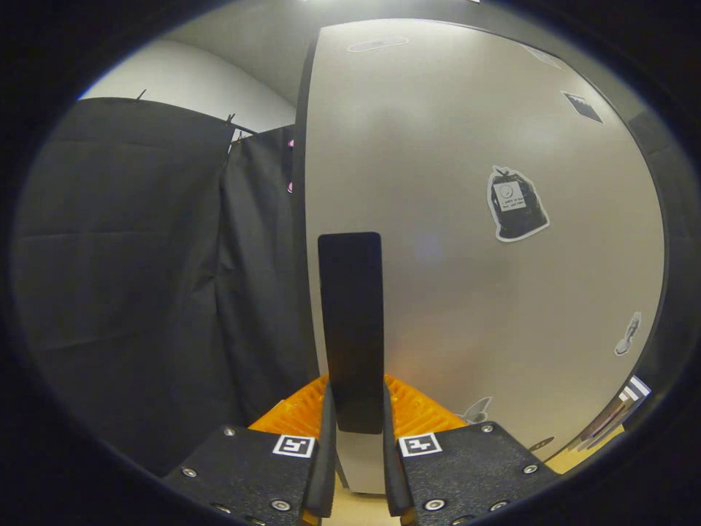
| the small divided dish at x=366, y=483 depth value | small divided dish not visible |
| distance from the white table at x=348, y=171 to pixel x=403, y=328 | white table not visible |
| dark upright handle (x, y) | x=350, y=321 |
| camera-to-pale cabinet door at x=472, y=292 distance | 5 inches |
